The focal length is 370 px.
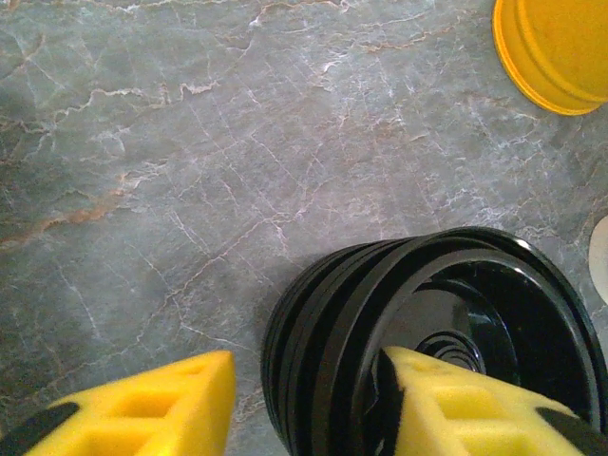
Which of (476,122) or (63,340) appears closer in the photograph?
(63,340)

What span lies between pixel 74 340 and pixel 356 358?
113 mm

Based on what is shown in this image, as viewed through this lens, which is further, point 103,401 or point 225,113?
point 225,113

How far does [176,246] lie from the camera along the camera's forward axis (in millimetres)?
150

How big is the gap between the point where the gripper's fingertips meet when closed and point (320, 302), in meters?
0.017

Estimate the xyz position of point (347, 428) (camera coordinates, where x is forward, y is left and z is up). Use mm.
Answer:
(74, -10, -40)

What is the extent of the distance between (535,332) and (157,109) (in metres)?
0.158

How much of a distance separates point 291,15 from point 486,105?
114 mm

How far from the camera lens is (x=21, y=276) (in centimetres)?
13.4

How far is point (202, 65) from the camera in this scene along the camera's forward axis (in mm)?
163

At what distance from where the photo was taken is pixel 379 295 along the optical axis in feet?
0.271

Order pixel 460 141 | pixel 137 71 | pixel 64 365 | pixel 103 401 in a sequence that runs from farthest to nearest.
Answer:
pixel 460 141 > pixel 137 71 > pixel 64 365 > pixel 103 401

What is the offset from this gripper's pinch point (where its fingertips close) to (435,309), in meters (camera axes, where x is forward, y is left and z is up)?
(0.013, -0.038, 0.012)

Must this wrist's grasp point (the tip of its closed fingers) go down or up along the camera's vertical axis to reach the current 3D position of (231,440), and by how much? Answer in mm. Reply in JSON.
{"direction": "down", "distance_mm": 49}

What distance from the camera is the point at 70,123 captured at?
0.145m

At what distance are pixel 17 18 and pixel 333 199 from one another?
0.478 feet

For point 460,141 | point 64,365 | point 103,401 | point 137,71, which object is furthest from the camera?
point 460,141

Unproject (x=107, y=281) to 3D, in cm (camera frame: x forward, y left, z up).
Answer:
(14.2, 7.3, -2.0)

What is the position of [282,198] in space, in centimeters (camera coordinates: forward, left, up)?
(16.5, 0.7, 1.4)

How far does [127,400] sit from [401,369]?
2.13 inches

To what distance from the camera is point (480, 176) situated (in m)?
0.195

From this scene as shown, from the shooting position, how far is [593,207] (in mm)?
214

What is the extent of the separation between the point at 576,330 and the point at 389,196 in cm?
9.4

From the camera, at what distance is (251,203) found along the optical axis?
0.161m

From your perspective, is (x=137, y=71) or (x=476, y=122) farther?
(x=476, y=122)

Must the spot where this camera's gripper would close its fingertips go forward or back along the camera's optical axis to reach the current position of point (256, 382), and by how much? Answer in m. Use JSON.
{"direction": "forward", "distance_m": 0.058}

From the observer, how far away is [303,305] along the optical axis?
0.112 metres
